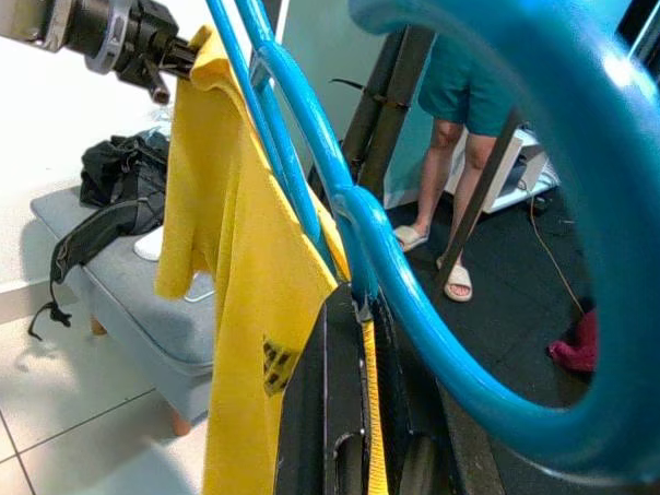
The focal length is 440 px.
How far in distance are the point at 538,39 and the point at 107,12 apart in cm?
37.0

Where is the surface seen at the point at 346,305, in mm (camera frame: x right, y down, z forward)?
(3, 11, 88)

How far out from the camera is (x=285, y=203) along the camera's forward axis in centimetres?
12.9

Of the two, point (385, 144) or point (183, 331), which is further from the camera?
point (183, 331)

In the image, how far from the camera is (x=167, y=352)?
0.699 meters

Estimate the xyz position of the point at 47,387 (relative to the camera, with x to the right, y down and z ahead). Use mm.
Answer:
(-616, 305, 951)

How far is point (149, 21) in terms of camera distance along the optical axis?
0.348 m

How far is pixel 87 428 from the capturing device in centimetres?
90.7

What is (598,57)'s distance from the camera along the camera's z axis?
62 mm

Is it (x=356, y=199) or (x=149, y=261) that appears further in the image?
(x=149, y=261)

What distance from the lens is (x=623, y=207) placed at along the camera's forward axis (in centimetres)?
6.3

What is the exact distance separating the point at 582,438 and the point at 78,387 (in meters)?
1.119

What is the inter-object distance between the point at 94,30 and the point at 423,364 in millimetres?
378

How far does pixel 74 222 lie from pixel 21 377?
379mm

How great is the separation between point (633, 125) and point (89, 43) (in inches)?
15.31

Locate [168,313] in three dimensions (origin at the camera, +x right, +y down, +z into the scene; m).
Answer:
(-0.272, 0.111, 0.739)

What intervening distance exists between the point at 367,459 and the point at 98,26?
1.257ft

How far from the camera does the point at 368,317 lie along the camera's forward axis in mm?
91

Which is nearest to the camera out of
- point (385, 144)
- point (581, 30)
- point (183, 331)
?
point (581, 30)

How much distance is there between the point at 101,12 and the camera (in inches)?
12.96

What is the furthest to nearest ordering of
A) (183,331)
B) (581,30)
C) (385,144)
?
1. (183,331)
2. (385,144)
3. (581,30)

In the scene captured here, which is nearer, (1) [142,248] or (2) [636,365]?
(2) [636,365]

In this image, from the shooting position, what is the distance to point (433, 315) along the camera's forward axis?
0.070 meters
